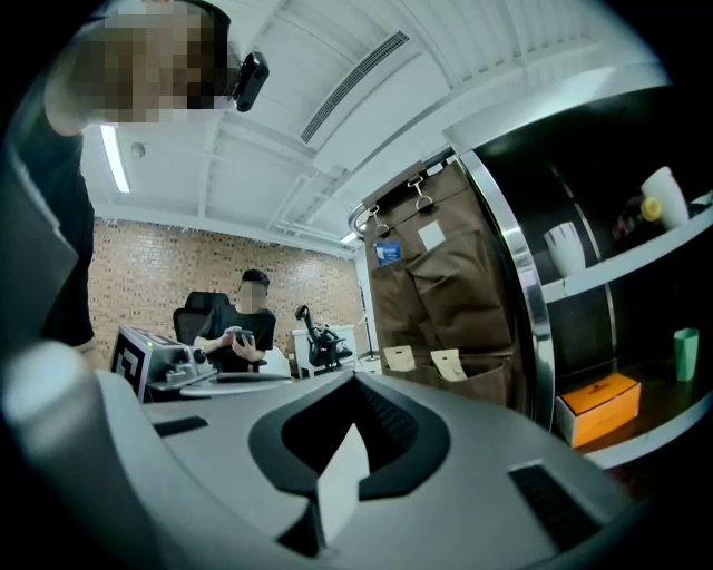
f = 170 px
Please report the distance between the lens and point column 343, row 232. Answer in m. Around 3.46 meters
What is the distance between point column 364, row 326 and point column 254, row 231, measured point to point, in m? Around 3.06 meters
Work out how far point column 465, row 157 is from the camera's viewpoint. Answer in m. Around 0.21 meters
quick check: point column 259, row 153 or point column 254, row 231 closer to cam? Point column 259, row 153
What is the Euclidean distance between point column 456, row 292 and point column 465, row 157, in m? Around 0.22 meters
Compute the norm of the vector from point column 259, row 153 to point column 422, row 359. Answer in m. Around 2.66 meters
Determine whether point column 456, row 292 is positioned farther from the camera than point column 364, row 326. No
